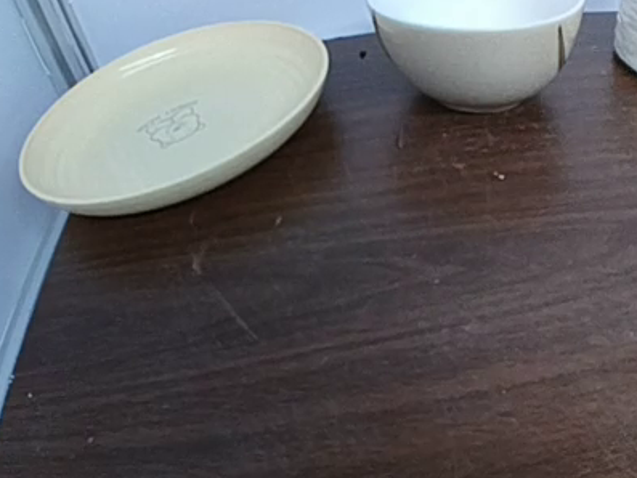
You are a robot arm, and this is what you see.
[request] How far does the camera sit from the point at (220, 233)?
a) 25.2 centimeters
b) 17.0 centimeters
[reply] a) 25.2 centimeters
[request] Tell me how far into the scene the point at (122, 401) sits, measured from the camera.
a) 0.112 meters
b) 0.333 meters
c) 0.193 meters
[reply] c) 0.193 meters
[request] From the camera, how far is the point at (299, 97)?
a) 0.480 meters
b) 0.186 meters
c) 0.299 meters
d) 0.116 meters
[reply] c) 0.299 meters
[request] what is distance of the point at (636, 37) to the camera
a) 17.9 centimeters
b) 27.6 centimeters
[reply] b) 27.6 centimeters
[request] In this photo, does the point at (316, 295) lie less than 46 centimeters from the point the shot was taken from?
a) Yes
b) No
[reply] a) Yes
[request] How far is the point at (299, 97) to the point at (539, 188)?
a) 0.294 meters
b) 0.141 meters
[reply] b) 0.141 meters
